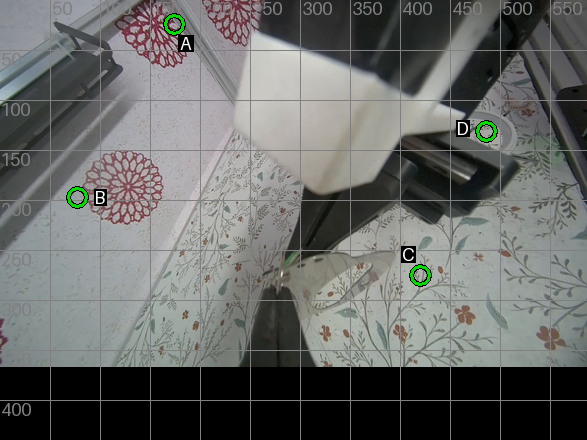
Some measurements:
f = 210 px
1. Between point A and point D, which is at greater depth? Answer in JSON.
{"answer": "point A"}
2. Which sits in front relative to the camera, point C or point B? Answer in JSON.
{"answer": "point C"}
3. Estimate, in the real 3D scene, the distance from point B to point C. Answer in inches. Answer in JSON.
{"answer_in": 25.1}
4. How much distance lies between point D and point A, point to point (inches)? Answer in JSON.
{"answer_in": 30.8}
